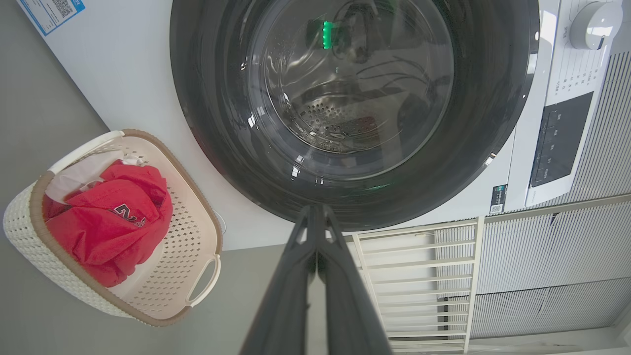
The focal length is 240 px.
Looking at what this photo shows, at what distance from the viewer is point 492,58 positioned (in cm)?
28.6

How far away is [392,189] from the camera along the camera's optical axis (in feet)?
1.344

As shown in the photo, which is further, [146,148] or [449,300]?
[449,300]

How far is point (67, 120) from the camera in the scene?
397 millimetres

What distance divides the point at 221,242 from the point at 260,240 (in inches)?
3.76

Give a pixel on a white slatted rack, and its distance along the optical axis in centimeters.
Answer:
(419, 276), 175.2 centimeters

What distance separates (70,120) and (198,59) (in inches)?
11.21

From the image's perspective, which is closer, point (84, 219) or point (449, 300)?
point (84, 219)

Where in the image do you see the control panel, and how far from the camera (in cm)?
(557,138), 37.1 cm

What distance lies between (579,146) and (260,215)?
0.590 meters

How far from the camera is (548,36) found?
0.297 m

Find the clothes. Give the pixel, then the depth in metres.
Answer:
[109, 222], 0.303 metres

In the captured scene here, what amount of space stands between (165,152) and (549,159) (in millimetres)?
664

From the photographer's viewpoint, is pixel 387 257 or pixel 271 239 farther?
pixel 387 257

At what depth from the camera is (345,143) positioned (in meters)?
0.424

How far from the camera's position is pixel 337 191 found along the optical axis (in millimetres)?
428

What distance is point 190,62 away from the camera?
32.9 cm

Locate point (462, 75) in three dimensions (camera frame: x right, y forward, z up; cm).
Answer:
(19.8, 31.7, 12.8)

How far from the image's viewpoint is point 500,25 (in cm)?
26.1

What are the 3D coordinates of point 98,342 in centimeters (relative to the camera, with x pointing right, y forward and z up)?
(-35.3, 37.1, -28.0)

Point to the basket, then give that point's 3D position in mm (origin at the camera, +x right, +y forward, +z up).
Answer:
[197,207], at (-237, 488, -74)

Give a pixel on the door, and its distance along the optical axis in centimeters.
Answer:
[207, 123], 37.4 centimeters
